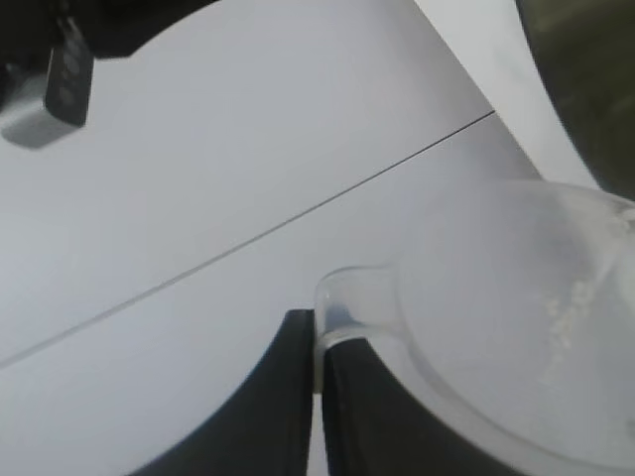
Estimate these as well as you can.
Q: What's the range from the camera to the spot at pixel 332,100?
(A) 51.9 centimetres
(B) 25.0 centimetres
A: (A)
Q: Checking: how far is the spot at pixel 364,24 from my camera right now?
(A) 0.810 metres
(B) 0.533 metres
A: (B)
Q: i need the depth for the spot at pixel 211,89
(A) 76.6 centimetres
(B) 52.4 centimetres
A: (B)
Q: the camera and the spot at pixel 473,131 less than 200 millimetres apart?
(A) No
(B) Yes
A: (A)
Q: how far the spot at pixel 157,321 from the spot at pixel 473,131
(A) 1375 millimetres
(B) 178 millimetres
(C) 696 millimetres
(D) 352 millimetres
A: (D)
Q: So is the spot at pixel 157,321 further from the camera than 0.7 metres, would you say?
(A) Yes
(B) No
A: (B)
